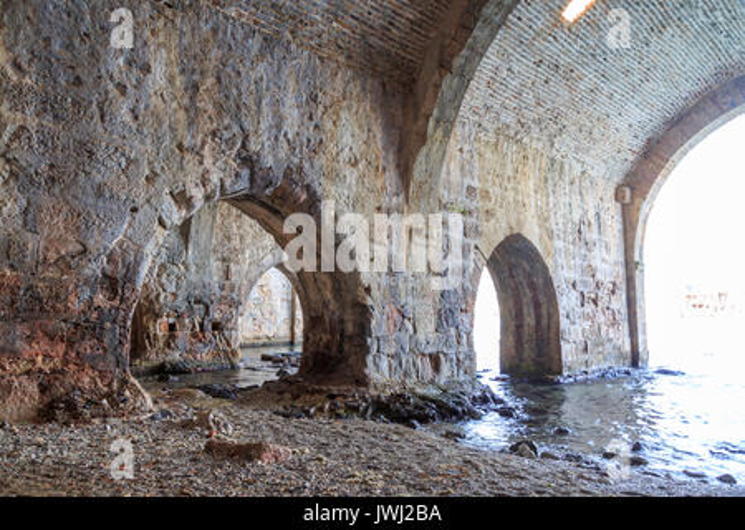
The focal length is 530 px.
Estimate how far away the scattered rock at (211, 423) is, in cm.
315.7
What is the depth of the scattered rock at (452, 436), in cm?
402.3
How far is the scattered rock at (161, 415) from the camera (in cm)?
335.6
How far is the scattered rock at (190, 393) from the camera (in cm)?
453.5
